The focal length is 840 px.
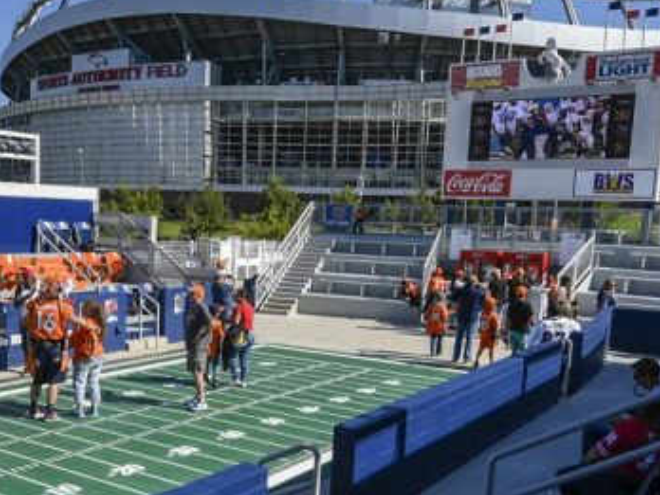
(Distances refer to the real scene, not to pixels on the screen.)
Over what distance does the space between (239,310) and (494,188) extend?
18888mm

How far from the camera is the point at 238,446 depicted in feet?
38.5

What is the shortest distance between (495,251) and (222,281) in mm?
15445

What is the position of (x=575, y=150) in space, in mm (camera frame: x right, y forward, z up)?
(8374, 31063, 3254)

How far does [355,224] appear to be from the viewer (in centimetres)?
3610

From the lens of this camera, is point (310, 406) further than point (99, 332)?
Yes

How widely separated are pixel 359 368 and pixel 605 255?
15.6 m

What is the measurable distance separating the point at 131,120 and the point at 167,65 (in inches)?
220

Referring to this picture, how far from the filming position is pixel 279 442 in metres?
12.2

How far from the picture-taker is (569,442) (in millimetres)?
11802

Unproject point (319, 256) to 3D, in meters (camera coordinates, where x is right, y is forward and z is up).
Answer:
(-0.47, 33.09, -0.40)

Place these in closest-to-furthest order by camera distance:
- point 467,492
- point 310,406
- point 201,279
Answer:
point 467,492 < point 310,406 < point 201,279

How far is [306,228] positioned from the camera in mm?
34461

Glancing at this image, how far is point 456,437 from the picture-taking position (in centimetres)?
1041

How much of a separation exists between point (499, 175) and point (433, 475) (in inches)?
933

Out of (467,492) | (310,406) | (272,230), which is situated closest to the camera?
(467,492)

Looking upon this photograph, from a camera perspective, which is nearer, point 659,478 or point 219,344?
point 659,478

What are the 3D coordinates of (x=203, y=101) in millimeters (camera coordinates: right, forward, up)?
(-10637, 70935, 12077)

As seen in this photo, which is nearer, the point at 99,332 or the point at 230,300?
the point at 99,332

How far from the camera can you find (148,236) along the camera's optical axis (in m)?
34.3

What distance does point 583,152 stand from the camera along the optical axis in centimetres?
3096

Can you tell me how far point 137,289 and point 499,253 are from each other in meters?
15.2

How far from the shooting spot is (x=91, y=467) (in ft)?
34.1
